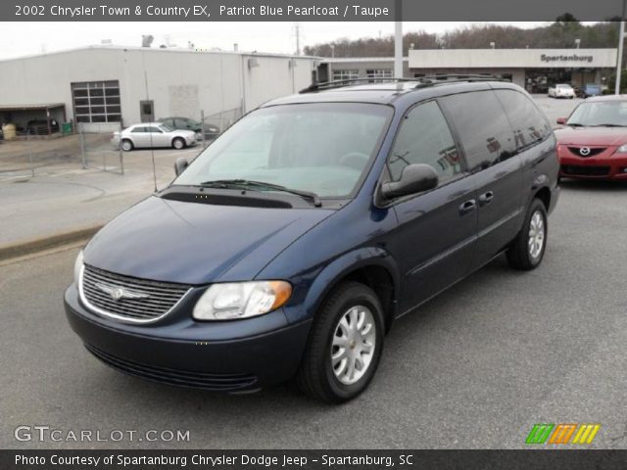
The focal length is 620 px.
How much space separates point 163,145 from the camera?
32.3m

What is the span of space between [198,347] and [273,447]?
25.4 inches

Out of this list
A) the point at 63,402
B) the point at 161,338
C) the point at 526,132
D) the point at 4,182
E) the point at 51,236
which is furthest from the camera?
the point at 4,182

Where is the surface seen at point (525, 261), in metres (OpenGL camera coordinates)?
(2.01, -0.26, -5.88)

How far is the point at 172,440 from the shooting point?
323 cm

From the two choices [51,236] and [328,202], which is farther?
[51,236]

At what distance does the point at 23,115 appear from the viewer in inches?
1766

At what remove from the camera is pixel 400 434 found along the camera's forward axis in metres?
3.21

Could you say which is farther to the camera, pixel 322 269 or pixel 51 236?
pixel 51 236

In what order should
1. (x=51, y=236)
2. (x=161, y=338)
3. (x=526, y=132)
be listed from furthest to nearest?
(x=51, y=236)
(x=526, y=132)
(x=161, y=338)

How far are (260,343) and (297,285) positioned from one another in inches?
13.8

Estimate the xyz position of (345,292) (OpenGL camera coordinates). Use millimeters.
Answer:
(176, -318, -3441)

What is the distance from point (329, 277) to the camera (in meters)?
3.31

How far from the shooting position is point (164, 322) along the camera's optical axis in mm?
3105

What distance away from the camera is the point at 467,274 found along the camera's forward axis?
4.86 meters

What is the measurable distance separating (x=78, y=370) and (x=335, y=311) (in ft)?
6.10

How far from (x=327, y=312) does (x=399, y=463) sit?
83 centimetres

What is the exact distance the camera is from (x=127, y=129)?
32781mm

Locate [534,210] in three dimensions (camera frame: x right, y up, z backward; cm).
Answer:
(208, 24, -585)

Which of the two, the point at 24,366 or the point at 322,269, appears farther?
the point at 24,366

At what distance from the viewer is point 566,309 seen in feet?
16.3

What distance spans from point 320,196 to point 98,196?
965cm

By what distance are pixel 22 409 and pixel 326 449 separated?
1.80 metres
